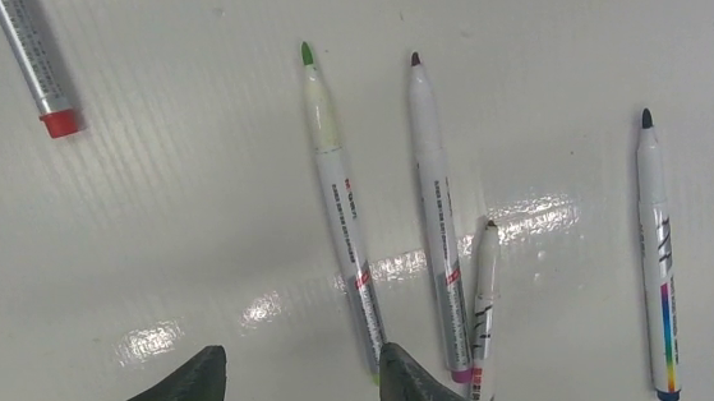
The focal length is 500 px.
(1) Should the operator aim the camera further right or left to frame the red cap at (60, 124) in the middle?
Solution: left
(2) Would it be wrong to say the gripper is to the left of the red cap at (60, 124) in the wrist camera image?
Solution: yes
